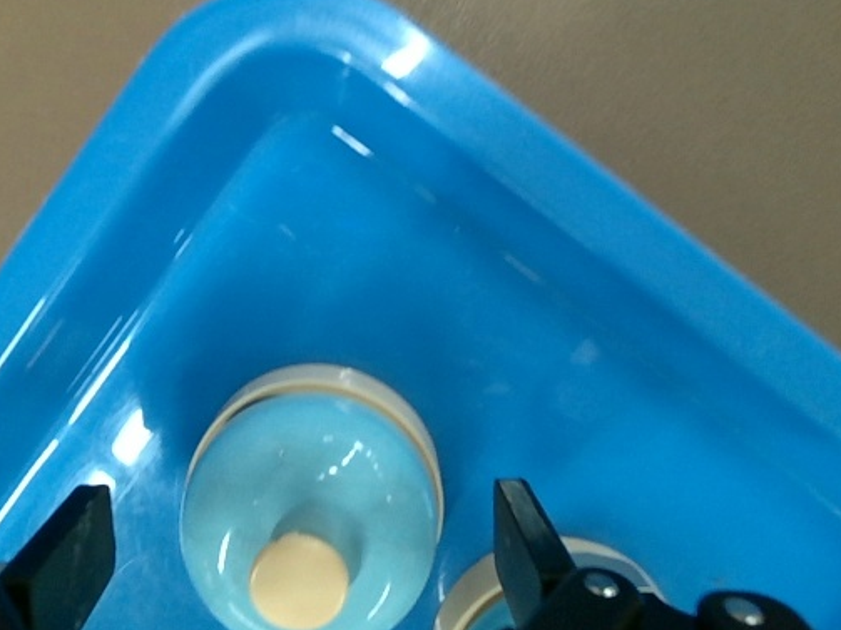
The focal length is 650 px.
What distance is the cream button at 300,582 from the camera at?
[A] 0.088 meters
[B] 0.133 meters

[B]

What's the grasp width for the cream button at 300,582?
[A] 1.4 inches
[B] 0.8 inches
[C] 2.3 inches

[B]

